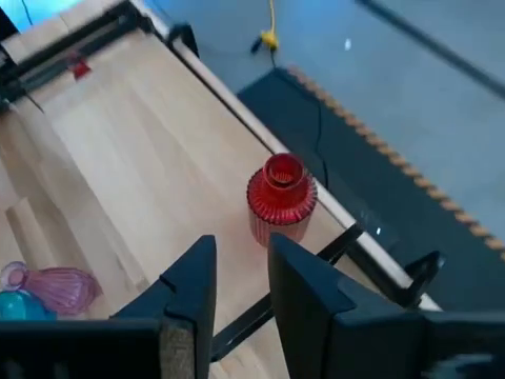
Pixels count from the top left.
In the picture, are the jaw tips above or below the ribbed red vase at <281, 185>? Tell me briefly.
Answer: In the picture, the jaw tips are below the ribbed red vase at <281, 185>.
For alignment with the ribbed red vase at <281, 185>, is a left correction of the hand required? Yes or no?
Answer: No
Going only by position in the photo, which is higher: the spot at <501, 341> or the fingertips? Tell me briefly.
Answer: In the photo, the fingertips appear higher than the spot at <501, 341>.
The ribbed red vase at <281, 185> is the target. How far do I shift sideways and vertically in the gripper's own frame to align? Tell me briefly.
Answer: Go 41 mm right and 30 mm down.
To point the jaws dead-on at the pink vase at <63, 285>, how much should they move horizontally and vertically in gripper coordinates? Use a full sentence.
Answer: It's 207 mm left and 223 mm down in the gripper's frame.
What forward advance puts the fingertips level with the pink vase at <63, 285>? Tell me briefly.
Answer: Still 283 mm.
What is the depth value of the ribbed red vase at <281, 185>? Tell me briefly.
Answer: Its depth is about 251 mm.
